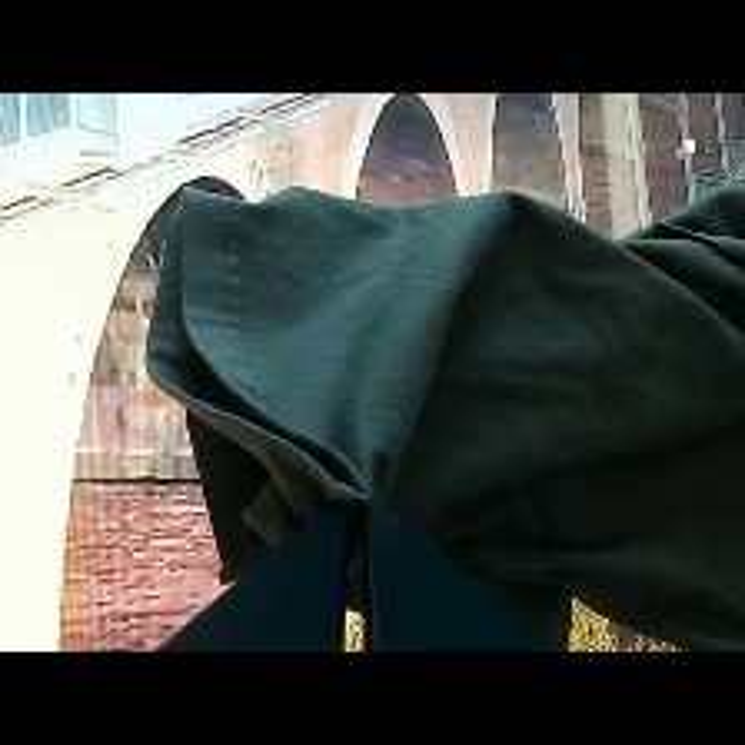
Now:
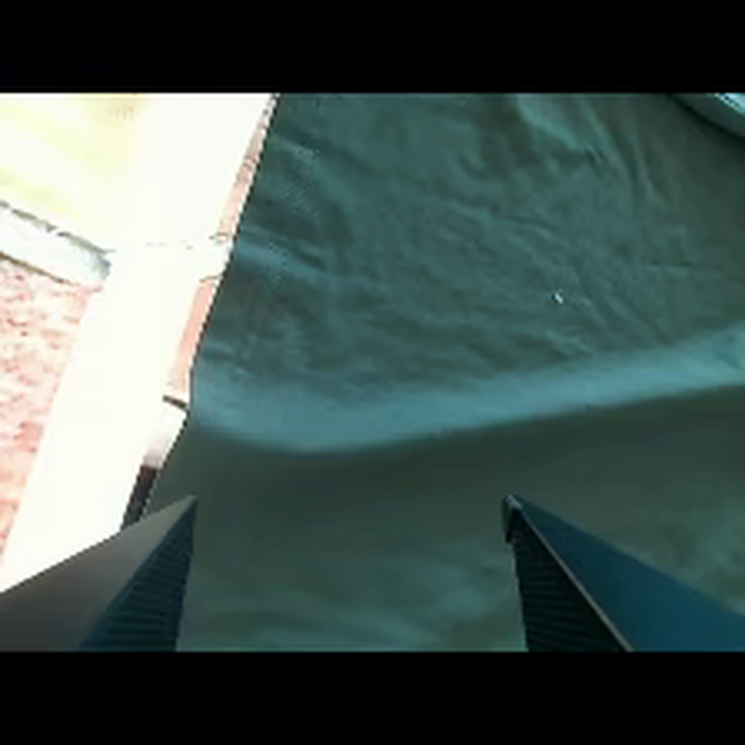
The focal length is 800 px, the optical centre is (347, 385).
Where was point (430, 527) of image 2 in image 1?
out of view
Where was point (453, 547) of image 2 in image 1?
out of view
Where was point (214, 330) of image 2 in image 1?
out of view
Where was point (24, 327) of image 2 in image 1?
out of view
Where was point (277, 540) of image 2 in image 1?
out of view
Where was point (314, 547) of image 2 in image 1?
out of view
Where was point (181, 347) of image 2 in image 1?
out of view
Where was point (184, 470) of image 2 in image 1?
out of view
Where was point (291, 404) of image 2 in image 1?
out of view
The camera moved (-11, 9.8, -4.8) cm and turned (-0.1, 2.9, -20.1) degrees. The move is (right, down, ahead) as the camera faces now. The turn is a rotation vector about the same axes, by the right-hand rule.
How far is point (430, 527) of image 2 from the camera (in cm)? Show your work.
Match in image 1: out of view, so can't triangulate
Estimated depth: about 34.9 cm
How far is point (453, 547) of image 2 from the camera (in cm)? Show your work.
Match in image 1: out of view, so can't triangulate
Estimated depth: about 35.5 cm
